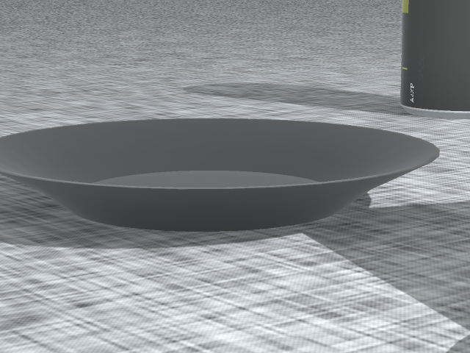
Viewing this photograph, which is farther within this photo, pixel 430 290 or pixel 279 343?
pixel 430 290

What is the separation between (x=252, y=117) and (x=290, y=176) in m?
0.224

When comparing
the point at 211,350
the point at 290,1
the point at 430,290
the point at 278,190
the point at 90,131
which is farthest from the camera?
the point at 290,1

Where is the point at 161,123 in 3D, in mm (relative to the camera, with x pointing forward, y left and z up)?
(579, 33, 23)

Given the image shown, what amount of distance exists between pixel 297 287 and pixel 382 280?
0.086 ft

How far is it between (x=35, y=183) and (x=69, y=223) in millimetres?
30

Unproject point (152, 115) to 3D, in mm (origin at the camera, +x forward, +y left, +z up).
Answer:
(771, 49, 36)

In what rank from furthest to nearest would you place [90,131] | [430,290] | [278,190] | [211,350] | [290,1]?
[290,1], [90,131], [278,190], [430,290], [211,350]

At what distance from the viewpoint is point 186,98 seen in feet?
2.802

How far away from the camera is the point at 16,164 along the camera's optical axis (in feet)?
1.647

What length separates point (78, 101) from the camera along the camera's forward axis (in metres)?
0.838

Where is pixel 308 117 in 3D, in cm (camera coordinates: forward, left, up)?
(76.0, -4.2, 3.4)

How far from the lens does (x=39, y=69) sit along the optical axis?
1.065m

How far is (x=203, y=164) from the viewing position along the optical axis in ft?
1.826

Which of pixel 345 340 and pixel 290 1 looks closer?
pixel 345 340

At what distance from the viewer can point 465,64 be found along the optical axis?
0.741 metres

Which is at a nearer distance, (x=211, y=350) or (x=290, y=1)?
(x=211, y=350)

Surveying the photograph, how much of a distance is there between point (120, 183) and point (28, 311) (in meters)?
0.173

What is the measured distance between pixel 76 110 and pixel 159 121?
22.1cm

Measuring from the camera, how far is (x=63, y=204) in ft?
1.541

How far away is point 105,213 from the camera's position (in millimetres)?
453

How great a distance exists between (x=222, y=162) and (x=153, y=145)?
0.032 metres

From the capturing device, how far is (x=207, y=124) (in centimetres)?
58.1
